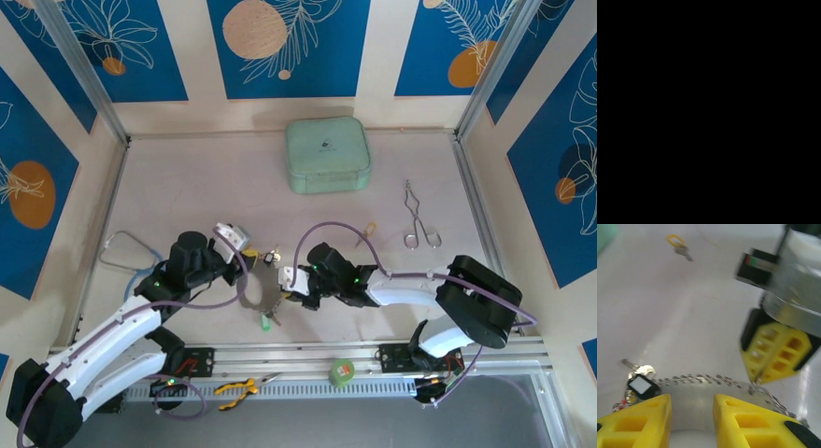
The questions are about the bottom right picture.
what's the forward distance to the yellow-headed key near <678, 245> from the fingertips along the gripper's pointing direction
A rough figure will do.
35 centimeters

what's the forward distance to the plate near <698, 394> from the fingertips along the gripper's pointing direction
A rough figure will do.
9 centimeters

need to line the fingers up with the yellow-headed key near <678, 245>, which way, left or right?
Left

